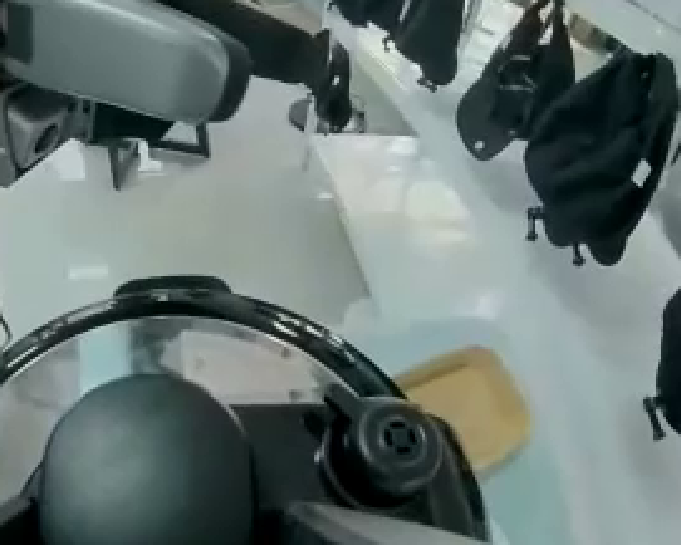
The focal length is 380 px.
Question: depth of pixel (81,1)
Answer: 2.9 in

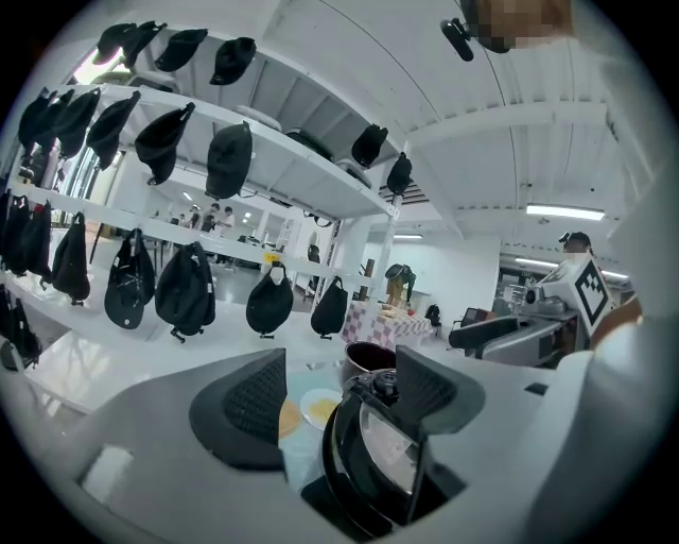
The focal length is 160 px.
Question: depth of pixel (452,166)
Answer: 73.1 in

